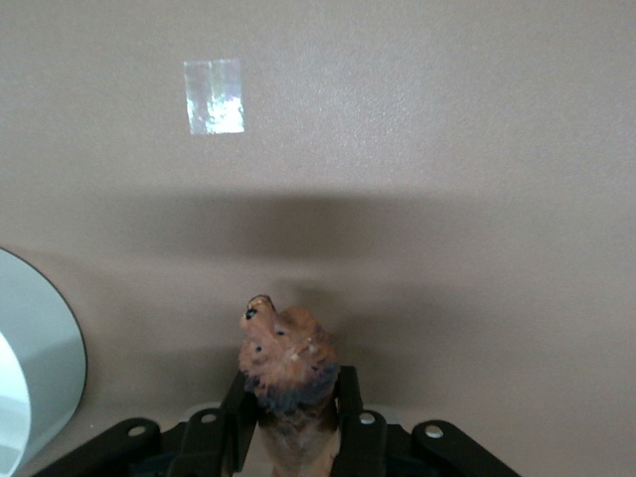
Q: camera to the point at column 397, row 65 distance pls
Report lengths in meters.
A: 0.159 meters
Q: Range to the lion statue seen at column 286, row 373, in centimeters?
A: 14.0 centimeters
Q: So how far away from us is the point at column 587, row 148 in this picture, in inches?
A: 6.5 inches
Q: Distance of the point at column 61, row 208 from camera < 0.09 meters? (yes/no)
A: no
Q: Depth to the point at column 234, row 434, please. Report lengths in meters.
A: 0.123 meters
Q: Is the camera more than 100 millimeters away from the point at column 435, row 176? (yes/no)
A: yes
